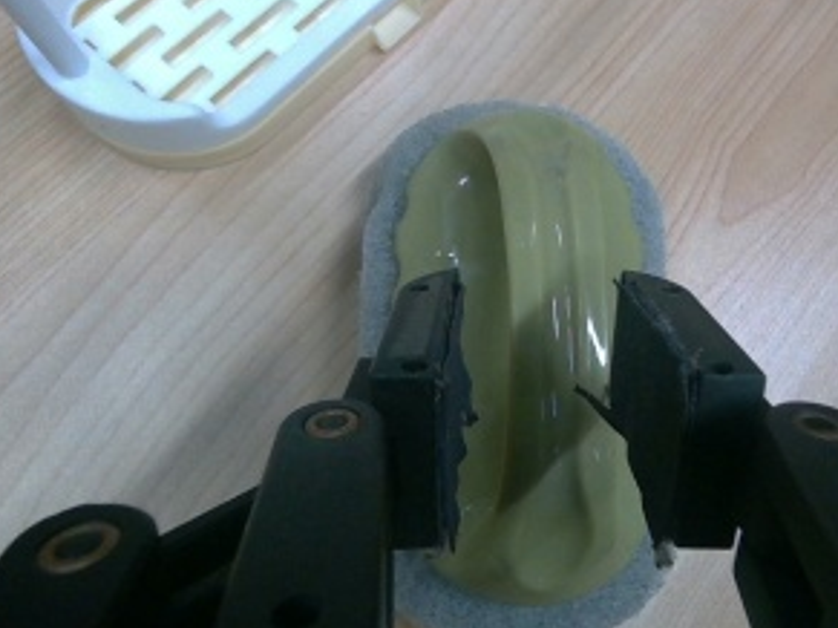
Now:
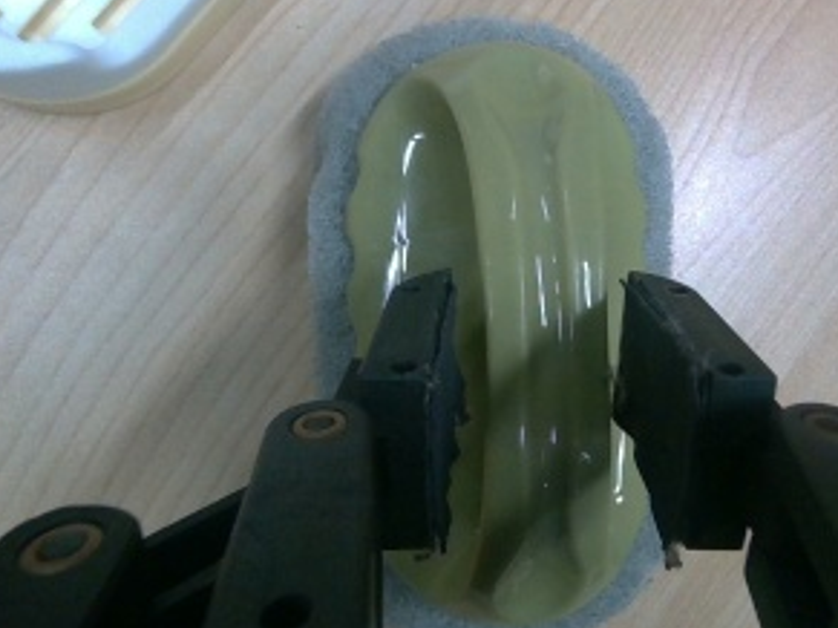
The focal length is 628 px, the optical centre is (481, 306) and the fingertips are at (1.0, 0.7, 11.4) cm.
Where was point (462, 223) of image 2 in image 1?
[491, 253]
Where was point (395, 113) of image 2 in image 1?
[439, 162]
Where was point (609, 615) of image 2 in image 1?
[622, 619]
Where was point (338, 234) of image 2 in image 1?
[387, 255]
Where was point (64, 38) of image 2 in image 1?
[191, 102]
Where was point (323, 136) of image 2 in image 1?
[380, 182]
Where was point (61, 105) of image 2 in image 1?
[175, 158]
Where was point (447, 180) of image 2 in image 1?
[481, 218]
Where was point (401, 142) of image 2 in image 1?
[443, 186]
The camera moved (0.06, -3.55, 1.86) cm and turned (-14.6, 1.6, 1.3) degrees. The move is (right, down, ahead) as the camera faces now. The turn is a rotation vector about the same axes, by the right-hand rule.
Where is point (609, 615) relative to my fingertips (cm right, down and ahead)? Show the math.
Match in image 1: (622, 619)
Lens distortion: small
Without the rotation = (622, 619) rotated by (14.6, -1.6, -1.3) degrees = (597, 434)
Disparity in y = 434 − 615 = -181 px
Pixels from centre = 434 − 306 = 128 px
Depth = (focal length × move down − pixels from centre × move ahead) / disparity = (628 × (-3.55) − 128 × 1.86) / (-181) = (-2229.4 − 238.08) / (-181) = -2467.48 / (-181) = 13.6 cm
Right of the camera = (x − centre x) × depth / focal length = (609 − 481) × 13.6 / 628 = 2.8 cm
Down from the camera = (y − centre y) × depth / focal length = (615 − 306) × 13.6 / 628 = 6.7 cm
Offset = (right, down, depth) − fingertips = (2.8, 6.7, 13.6) − (1.0, 0.7, 11.4) = (1.8, 6.0, 2.2) cm
Between the fingers? no
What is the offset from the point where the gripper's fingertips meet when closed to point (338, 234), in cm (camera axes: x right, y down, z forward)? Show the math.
Match in image 1: (387, 255)
Lens distortion: small
Without the rotation = (387, 255) rotated by (14.6, -1.6, -1.3) degrees = (360, 89)
Disparity in y = 89 − 234 = -145 px
Pixels from centre = 89 − 306 = -217 px
Depth = (focal length × move down − pixels from centre × move ahead) / disparity = (628 × (-3.55) − (-217) × 1.86) / (-145) = (-2229.4 − (-403.62)) / (-145) = -1825.78 / (-145) = 12.6 cm
Right of the camera = (x − centre x) × depth / focal length = (338 − 481) × 12.6 / 628 = -2.9 cm
Down from the camera = (y − centre y) × depth / focal length = (234 − 306) × 12.6 / 628 = -1.4 cm
Offset = (right, down, depth) − fingertips = (-2.9, -1.4, 12.6) − (1.0, 0.7, 11.4) = (-3.9, -2.1, 1.2) cm
Between the fingers? no
